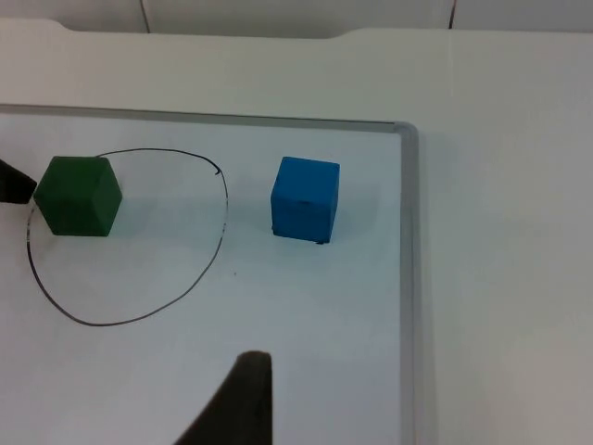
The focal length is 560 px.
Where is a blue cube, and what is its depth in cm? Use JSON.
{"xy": [304, 199], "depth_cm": 44.5}
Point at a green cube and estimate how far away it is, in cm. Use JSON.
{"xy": [78, 196], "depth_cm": 45.4}
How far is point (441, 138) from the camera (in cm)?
57.5
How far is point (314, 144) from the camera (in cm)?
57.0
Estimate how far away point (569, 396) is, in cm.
38.8
